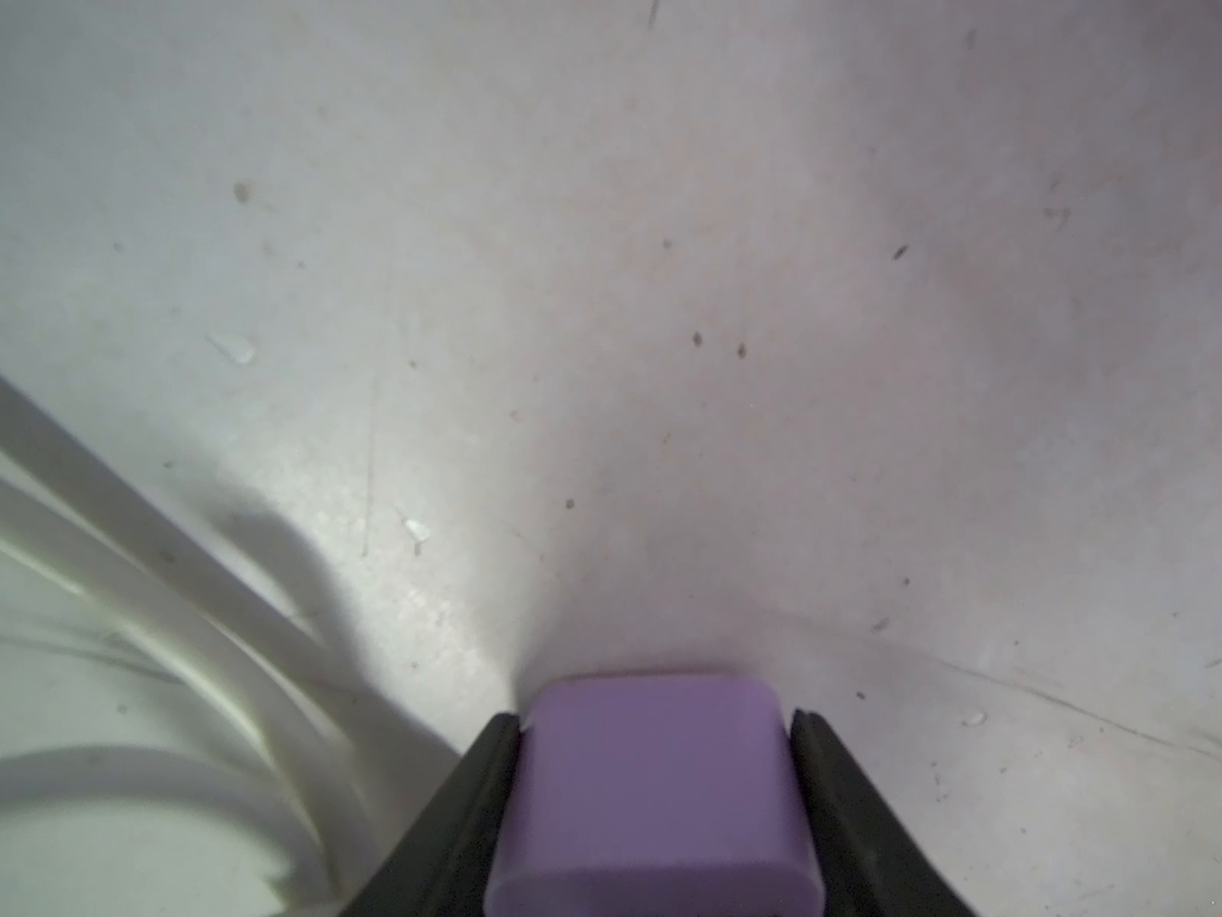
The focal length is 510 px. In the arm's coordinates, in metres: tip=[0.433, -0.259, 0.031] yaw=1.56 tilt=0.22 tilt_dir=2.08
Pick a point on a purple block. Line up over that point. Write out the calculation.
Purple block: pixel (654, 816)
Going straight down, the gripper lands at: (663, 742)
Gap right in the image ≈ -0.005 m
Gap up in the image ≈ 0.009 m, after correcting for the viewing angle (in raw pixels, the point is below the landing spot)
Image right, in the arm's axes = (cos(yaw), sin(yaw)) = (cos(1.56), sin(1.56)) = (0.011, 1.000)
Image up, in the arm's axes = (-sin(yaw), cos(yaw)) = (-1.000, 0.011)
Move = gap right × image right + gap up × image up = -0.005 × (0.011, 1.000) + 0.009 × (-1.000, 0.011) = (-0.009, -0.005) m
New position = tip + move = (0.433, -0.259) + (-0.009, -0.005) = (0.424, -0.264) m
Length of the move = √((-0.009)² + (-0.005)²) = 0.010 m
Lined up already (within 0.02 m)? 0.010 < 0.02, so yes
